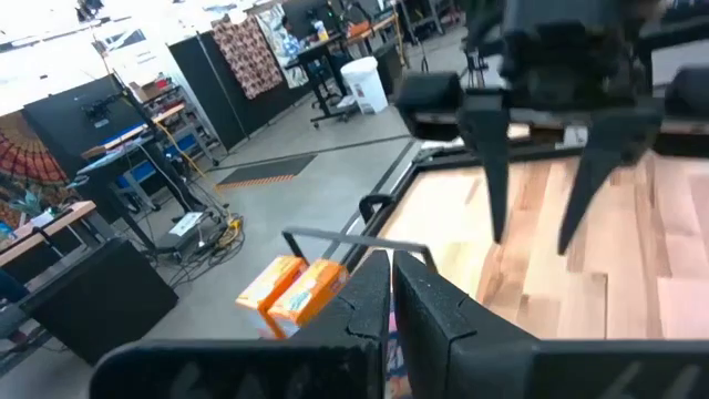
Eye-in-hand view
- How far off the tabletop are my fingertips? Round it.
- 12in
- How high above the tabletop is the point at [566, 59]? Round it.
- 12in
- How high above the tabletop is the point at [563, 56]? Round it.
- 12in
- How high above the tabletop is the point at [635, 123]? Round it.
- 11in
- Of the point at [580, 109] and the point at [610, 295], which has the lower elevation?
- the point at [610, 295]
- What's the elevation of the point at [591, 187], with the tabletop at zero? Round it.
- 10in
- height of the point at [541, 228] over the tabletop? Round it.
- 0in
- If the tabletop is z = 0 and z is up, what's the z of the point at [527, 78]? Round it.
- 12in
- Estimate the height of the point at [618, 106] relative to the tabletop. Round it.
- 11in
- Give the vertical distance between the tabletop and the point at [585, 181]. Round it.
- 10in
